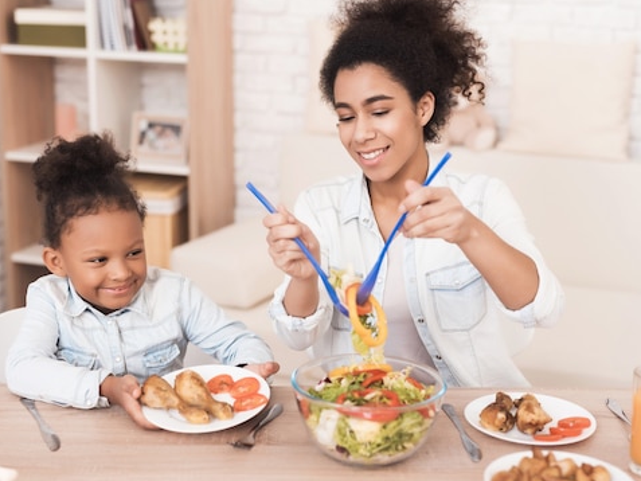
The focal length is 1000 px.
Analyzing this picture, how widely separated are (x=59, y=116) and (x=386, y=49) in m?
2.27

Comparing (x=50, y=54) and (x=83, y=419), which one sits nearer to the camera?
(x=83, y=419)

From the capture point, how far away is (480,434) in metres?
1.42

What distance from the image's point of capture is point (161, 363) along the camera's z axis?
1.77 m

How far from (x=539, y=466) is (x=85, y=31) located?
2.83 m

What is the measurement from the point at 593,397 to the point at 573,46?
1.94 m

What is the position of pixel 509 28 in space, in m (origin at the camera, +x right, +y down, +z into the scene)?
(0.64, -0.72, 3.40)

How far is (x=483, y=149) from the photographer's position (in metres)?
3.35

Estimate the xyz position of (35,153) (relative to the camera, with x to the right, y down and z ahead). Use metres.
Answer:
(-1.06, -0.32, 3.68)

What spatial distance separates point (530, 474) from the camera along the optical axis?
1.18 metres

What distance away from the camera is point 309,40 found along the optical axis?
11.6 feet

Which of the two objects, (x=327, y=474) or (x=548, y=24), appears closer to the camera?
(x=327, y=474)

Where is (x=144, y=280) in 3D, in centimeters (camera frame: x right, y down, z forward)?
(-31, 7, 173)

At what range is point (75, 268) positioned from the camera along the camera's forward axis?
5.51 feet

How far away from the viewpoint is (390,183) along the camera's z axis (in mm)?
1949

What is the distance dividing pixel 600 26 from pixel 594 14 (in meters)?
0.04

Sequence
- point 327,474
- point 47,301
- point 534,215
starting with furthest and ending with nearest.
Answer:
point 534,215, point 47,301, point 327,474

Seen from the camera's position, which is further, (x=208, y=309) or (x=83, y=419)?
(x=208, y=309)

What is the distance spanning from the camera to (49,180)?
5.72 ft

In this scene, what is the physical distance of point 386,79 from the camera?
1.82 m

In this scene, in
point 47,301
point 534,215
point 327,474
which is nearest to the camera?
point 327,474

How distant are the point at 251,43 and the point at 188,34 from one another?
0.33m

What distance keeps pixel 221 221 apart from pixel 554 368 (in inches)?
61.4
